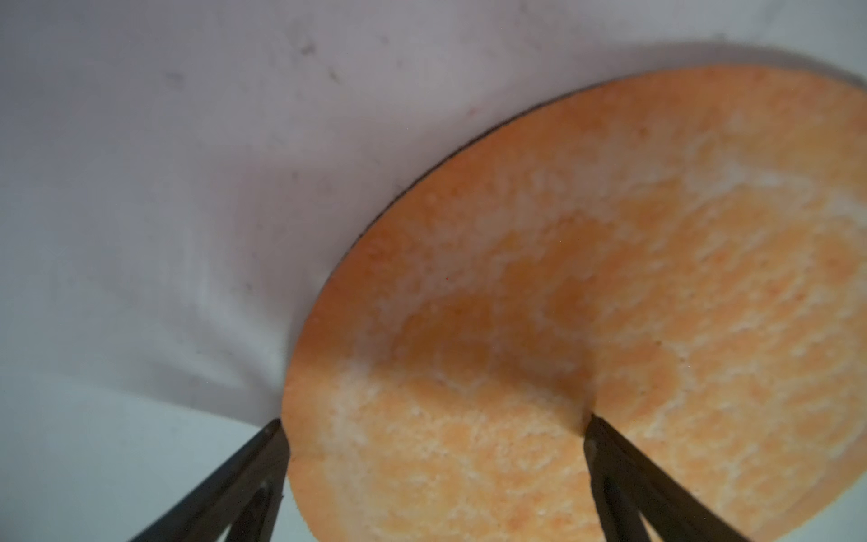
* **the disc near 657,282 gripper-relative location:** 0.059 m to the right; 0.049 m up; 0.007 m forward
